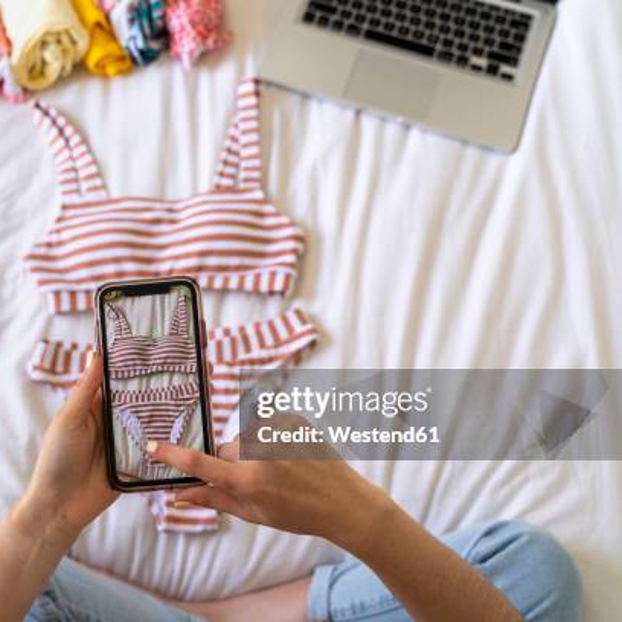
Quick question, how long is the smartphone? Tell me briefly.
It comes to about 140 mm.
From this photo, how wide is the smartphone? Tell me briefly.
68 mm, roughly.
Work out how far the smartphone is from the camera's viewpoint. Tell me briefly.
863 mm from the camera.
